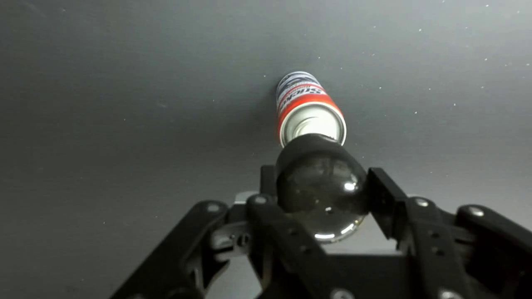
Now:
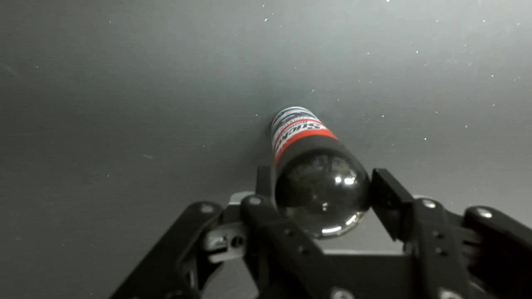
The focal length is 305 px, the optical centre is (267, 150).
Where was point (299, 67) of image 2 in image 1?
[308, 34]
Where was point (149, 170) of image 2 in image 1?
[161, 117]
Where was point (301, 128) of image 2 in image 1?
[304, 91]
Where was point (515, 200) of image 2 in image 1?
[488, 176]
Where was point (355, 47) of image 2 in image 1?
[363, 19]
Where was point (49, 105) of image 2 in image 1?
[72, 47]
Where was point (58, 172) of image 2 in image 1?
[78, 112]
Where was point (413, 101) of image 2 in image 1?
[410, 77]
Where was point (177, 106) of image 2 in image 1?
[191, 60]
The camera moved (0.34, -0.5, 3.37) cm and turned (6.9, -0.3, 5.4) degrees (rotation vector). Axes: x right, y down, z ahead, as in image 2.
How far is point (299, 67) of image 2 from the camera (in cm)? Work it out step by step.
Same point in image 1: (308, 34)
Lens distortion: small
With the camera's turn undone = (308, 34) rotated by (-6.9, 0.3, -5.4) degrees = (299, 71)
Parallax in y = 71 − 67 = 4 px, too small to triangulate
Estimated depth ≈ 31.7 cm
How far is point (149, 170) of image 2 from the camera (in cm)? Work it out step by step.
Same point in image 1: (161, 117)
Lens distortion: small
With the camera's turn undone = (161, 117) rotated by (-6.9, 0.3, -5.4) degrees = (162, 164)
Parallax in x = 162 − 149 = 13 px
Pixels from centre = 162 − 267 = -105 px
Depth = (focal length × move right − pixels from centre × move ahead) ÷ parallax = (305 × 0.34 − (-105) × 3.37) ÷ 13 = (103.7 − (-353.85)) ÷ 13 = 457.55 ÷ 13 = 35.2 cm
